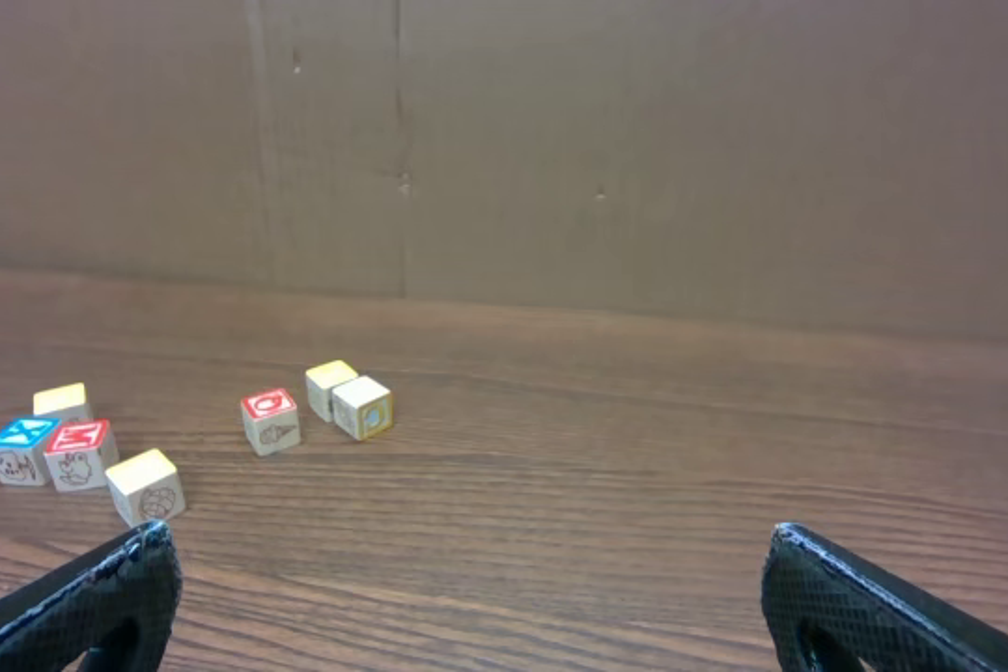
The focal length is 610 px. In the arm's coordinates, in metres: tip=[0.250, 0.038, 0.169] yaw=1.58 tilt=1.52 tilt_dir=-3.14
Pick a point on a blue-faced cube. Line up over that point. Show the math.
Blue-faced cube: pixel (17, 447)
Where the gripper would land: below the image
Error right in the image ≈ -0.270 m
Error up in the image ≈ 0.222 m
Image right, in the arm's axes = (cos(yaw), sin(yaw)) = (cos(1.58), sin(1.58)) = (-0.009, 1.000)
Image up, in the arm's axes = (-sin(yaw), cos(yaw)) = (-1.000, -0.009)
Move = error right × image right + error up × image up = -0.270 × (-0.009, 1.000) + 0.222 × (-1.000, -0.009) = (-0.220, -0.272) m
Goal = tip + move = (0.250, 0.038) + (-0.220, -0.272) = (0.030, -0.234) m
Length of the move = √((-0.220)² + (-0.272)²) = 0.350 m
Already lined up (within 0.02 m)? 0.350 ≥ 0.02, so no
